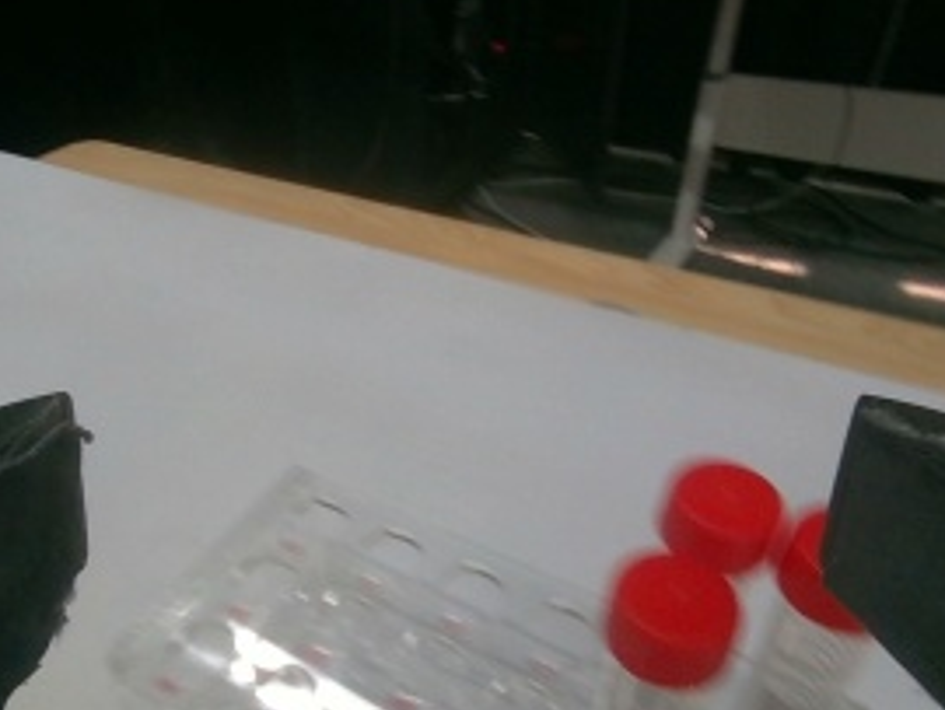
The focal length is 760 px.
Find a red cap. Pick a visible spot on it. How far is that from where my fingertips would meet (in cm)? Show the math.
Where the fingertips would meet: pixel (432, 437), depth: about 11.2 cm
Red cap: pixel (677, 610), depth: about 12.1 cm
Forward = object depth - fingertip depth = 12.1 - 11.2 = 0.9 cm
Right of the fingertips: about 4.0 cm
Down from the fingertips: about 2.8 cm
Distance = sqrt(forward^2 + right^2 + down^2) = sqrt(0.9^2 + 4.0^2 + 2.8^2) = 5.0 cm
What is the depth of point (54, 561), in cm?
7.7
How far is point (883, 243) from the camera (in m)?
1.700
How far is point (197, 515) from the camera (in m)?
0.316
